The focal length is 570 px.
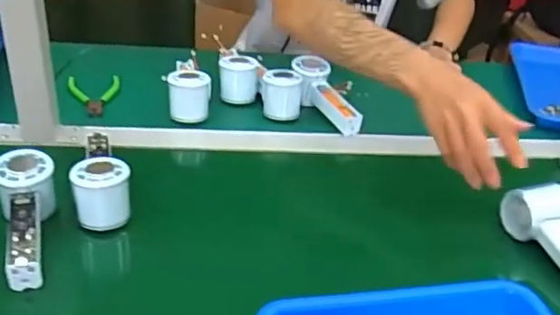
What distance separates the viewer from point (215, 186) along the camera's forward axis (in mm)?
862

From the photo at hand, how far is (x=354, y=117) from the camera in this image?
0.80m

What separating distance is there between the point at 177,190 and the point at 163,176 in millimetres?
30

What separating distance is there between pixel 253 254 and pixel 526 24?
1.66 metres

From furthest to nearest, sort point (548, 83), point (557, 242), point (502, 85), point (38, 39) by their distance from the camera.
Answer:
point (502, 85) → point (548, 83) → point (38, 39) → point (557, 242)

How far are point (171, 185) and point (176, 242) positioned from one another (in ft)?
0.28

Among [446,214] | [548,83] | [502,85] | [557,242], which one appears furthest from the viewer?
[502,85]

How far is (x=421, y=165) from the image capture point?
2.674 feet

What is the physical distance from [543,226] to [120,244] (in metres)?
0.46

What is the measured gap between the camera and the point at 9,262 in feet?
1.66

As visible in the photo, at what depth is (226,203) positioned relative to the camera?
867mm

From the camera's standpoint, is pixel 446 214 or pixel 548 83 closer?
pixel 446 214

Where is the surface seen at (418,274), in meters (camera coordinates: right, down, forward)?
(0.196, 0.166, 0.809)

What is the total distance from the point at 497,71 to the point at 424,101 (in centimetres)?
58.2

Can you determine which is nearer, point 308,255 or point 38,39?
point 38,39

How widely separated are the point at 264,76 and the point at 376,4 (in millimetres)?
468

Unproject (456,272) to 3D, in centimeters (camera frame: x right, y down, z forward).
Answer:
(24.1, 15.7, 78.2)

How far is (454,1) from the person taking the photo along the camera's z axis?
1.16 metres

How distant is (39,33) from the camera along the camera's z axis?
0.66m

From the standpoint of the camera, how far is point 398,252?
82.7 cm

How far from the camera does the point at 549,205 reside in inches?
24.25

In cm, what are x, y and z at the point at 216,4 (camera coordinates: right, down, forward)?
(-28.2, -67.5, 252.2)
